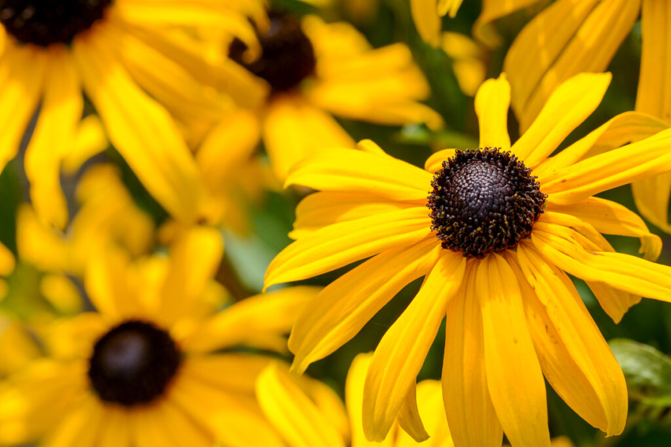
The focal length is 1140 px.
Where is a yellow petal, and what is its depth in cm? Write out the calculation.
Position in the image: (576, 345)
Endpoints: (527, 242), (618, 434)
Apparent size = √((618 − 527)² + (434 − 242)²) = 212 px
Physical size ≈ 2.8 cm
Depth = focal length × physical size ÷ apparent size = 1140 × 2.8 ÷ 212 = 15.1 cm
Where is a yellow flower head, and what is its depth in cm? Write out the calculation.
Position in the image: (326, 85)
Endpoints: (231, 77), (426, 87)
Apparent size = √((426 − 231)² + (87 − 77)²) = 195 px
Physical size ≈ 4.1 cm
Depth = focal length × physical size ÷ apparent size = 1140 × 4.1 ÷ 195 = 24.0 cm
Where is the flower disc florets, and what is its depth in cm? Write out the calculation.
Position in the image: (483, 202)
Endpoints: (432, 221), (538, 184)
Apparent size = √((538 − 432)² + (221 − 184)²) = 112 px
Physical size ≈ 1.6 cm
Depth = focal length × physical size ÷ apparent size = 1140 × 1.6 ÷ 112 = 16.3 cm
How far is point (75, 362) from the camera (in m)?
0.234
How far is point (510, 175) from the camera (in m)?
0.162
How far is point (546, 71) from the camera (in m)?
0.190
